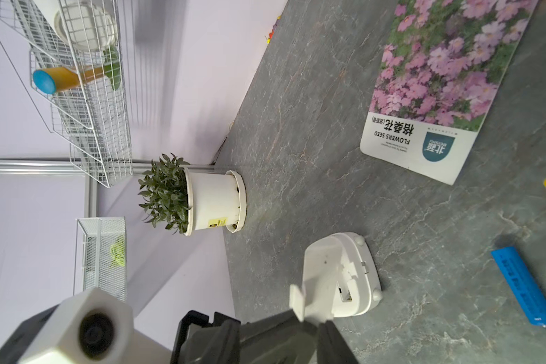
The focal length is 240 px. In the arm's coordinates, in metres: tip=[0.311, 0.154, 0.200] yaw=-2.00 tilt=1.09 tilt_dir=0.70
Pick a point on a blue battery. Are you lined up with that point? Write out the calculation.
Blue battery: at (522, 285)
Going straight down, the gripper lands at: (482, 262)
Offset right in the image ≈ 0.026 m
Offset up in the image ≈ -0.007 m
Image right, in the arm's axes = (cos(yaw), sin(yaw)) = (cos(-2.00), sin(-2.00)) = (-0.416, -0.909)
Image up, in the arm's axes = (-sin(yaw), cos(yaw)) = (0.909, -0.416)
Move = offset right · image right + offset up · image up = 0.026 · (-0.416, -0.909) + (-0.007) · (0.909, -0.416) = (-0.017, -0.021) m
New position = tip + move = (0.311, 0.154) + (-0.017, -0.021) = (0.294, 0.133) m
Length of the move = √((-0.017)² + (-0.021)²) = 0.027 m
Lined up (within 0.02 m)? 0.027 ≥ 0.02, so no
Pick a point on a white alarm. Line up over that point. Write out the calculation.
White alarm: at (356, 275)
Going straight down, the gripper lands at: (482, 262)
Offset right in the image ≈ -0.097 m
Offset up in the image ≈ -0.036 m
Image right, in the arm's axes = (cos(yaw), sin(yaw)) = (cos(-2.00), sin(-2.00)) = (-0.416, -0.909)
Image up, in the arm's axes = (-sin(yaw), cos(yaw)) = (0.909, -0.416)
Move = offset right · image right + offset up · image up = -0.097 · (-0.416, -0.909) + (-0.036) · (0.909, -0.416) = (0.008, 0.103) m
New position = tip + move = (0.311, 0.154) + (0.008, 0.103) = (0.319, 0.257) m
Length of the move = √(0.008² + 0.103²) = 0.103 m
Lined up to begin with (within 0.02 m)? 0.103 ≥ 0.02, so no
